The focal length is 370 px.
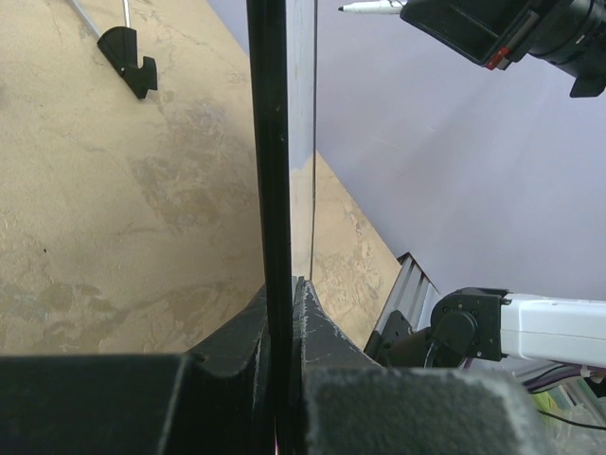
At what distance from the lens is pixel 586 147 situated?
537 mm

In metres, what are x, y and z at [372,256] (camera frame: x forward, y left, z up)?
(0.584, -0.100, -0.041)

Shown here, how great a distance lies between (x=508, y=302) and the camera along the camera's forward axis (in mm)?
350

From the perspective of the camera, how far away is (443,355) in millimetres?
377

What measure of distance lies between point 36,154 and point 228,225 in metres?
0.168

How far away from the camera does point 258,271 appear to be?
0.372 meters

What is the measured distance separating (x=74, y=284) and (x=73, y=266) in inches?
0.51

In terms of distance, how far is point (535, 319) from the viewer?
1.092 feet

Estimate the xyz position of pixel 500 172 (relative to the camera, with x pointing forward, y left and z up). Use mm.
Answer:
(594, -310, 95)

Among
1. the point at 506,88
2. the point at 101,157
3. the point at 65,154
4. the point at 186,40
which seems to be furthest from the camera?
the point at 506,88

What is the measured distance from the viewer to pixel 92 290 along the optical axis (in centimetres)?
23.9

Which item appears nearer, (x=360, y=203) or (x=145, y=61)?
(x=145, y=61)

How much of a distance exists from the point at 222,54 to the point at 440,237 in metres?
0.481

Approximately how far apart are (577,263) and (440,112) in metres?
0.333

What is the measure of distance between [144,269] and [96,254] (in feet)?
0.115

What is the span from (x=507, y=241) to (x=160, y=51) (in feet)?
1.969

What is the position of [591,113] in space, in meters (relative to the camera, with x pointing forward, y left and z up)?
(0.520, -0.402, 0.167)

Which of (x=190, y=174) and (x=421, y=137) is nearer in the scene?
(x=190, y=174)

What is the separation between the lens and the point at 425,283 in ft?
2.199

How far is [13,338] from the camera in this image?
19.6 centimetres

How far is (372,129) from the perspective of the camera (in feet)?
2.112

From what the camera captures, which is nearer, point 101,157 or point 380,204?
point 101,157

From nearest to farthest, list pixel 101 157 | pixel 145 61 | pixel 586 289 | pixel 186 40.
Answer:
1. pixel 101 157
2. pixel 145 61
3. pixel 186 40
4. pixel 586 289
